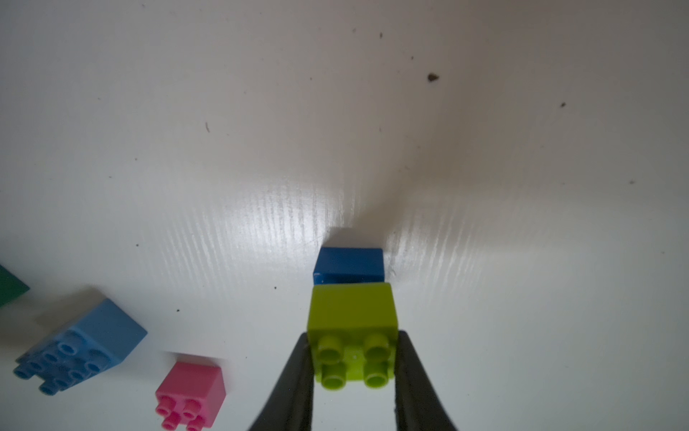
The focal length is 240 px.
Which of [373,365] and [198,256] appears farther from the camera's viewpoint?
[198,256]

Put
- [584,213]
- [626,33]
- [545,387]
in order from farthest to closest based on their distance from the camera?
[545,387] → [584,213] → [626,33]

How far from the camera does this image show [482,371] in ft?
0.507

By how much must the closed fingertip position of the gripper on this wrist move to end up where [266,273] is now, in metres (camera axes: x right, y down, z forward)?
(-0.045, -0.020, 0.035)

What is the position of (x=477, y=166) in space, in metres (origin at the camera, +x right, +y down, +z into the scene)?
(0.056, -0.019, 0.105)

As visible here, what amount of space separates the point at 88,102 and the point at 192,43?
0.169ft

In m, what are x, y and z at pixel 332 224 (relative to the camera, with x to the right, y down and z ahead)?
(-0.007, 0.005, 0.118)

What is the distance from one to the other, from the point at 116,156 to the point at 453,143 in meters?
0.147

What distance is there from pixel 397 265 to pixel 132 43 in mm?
141

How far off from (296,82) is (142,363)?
0.664ft

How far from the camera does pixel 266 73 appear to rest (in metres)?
0.093

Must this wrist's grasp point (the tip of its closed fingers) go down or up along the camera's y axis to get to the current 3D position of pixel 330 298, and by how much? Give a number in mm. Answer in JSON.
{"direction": "up", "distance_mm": 21}

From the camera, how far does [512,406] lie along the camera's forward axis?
16.7 centimetres

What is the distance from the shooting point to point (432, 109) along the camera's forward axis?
0.317 feet

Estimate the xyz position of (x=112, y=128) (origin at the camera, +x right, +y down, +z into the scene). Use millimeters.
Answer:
(-100, -33, 102)

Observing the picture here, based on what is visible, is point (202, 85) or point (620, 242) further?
point (620, 242)

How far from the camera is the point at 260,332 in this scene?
149mm

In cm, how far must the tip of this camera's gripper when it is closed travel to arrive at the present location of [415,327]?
6.2

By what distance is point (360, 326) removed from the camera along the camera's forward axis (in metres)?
0.081

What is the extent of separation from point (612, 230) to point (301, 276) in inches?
6.01

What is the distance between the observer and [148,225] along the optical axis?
120mm

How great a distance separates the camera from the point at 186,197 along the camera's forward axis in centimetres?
11.3

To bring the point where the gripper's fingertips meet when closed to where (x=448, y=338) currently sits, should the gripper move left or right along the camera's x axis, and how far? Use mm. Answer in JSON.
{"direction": "right", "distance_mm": 59}

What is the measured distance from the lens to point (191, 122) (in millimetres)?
100

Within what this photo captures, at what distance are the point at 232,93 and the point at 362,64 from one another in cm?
5.2

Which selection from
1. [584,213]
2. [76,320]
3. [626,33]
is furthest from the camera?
[76,320]

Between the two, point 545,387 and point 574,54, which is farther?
point 545,387
